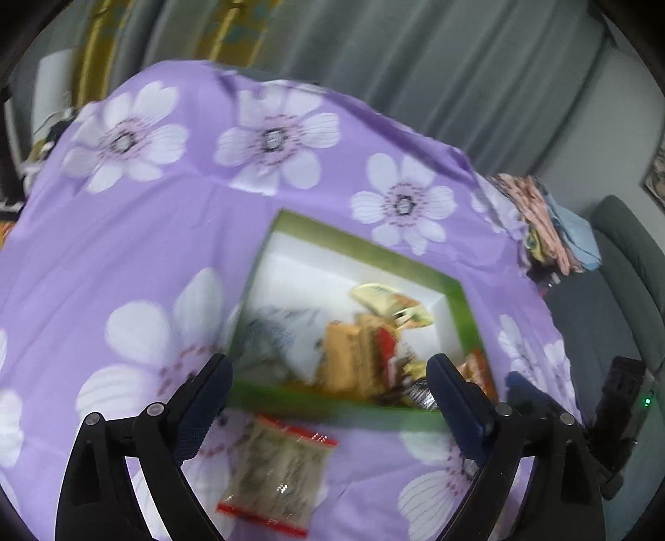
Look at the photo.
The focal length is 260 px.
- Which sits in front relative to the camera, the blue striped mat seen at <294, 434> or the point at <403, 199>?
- I can't see the blue striped mat here.
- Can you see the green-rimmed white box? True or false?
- true
